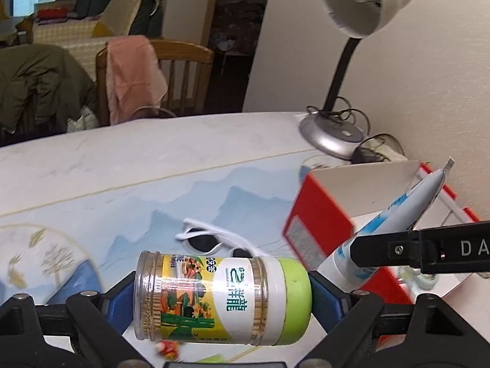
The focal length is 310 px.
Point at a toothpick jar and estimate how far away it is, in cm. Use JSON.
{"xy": [220, 297], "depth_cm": 12.5}
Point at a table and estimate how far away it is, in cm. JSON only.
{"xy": [71, 182], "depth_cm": 44.2}
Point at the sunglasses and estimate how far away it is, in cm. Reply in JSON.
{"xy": [212, 243], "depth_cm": 40.1}
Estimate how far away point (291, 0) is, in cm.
94.7
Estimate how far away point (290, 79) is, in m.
1.07
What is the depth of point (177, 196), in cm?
46.5
